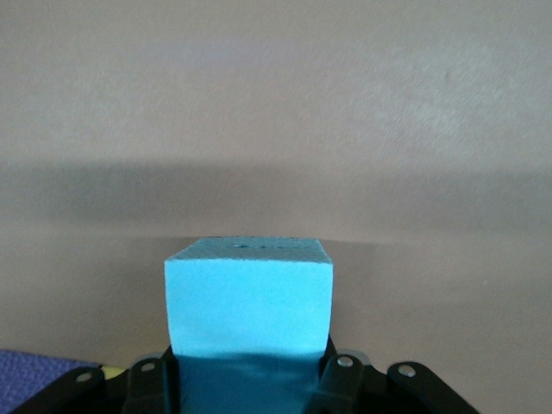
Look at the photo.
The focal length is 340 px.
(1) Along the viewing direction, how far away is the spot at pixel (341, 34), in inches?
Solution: Roughly 6.1 in.
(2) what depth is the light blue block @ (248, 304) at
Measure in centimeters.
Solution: The camera is 11.1 cm from the light blue block @ (248, 304).
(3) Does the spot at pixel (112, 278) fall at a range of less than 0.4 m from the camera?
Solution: Yep
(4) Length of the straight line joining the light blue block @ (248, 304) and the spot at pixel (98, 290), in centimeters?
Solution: My estimate is 11.4 cm.
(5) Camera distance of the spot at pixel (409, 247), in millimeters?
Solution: I'd say 172 mm.
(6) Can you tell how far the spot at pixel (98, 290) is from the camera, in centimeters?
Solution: 18.2 cm.
